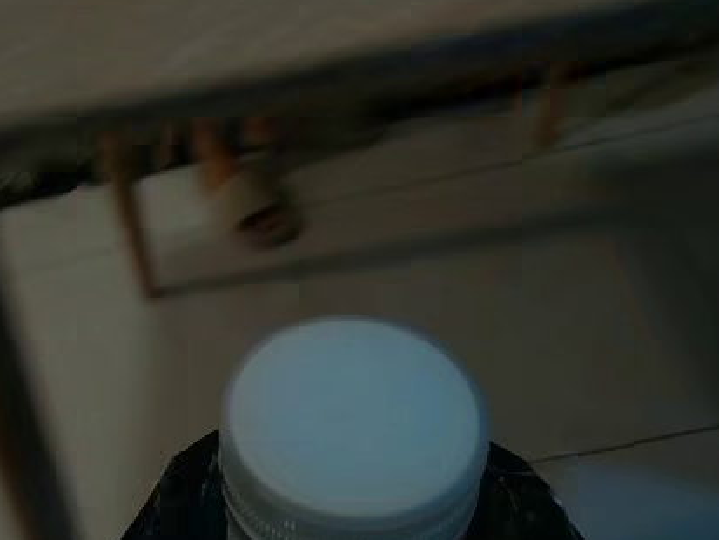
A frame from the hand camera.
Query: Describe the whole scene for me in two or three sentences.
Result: A round white lid with a ridged edge is at the bottom centre, with something dark and shiny on either side of it. Behind it is a dim, blurry floor of large pale tiles with thin brownish legs standing on it. A flat light-brown surface with a dark edge runs across the top.
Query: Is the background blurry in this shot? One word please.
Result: Yes
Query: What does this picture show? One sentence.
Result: A dim close-up of a white screw-type lid in front of a blurred tiled floor, with the edge of a tabletop-like surface above.
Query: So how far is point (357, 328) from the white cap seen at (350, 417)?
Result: Straight-line distance, point (357, 328) to the white cap seen at (350, 417): 1.4 centimeters.
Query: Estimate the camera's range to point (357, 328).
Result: The distance from the camera to point (357, 328) is 9.0 centimeters.
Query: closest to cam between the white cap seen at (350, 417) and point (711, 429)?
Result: From the camera's viewpoint, the closer of the white cap seen at (350, 417) and point (711, 429) is the white cap seen at (350, 417).
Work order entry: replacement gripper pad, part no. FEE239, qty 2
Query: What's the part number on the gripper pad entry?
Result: The part number is FEE239.
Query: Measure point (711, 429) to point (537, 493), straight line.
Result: Point (711, 429) and point (537, 493) sit about 94.5 centimeters from each other.
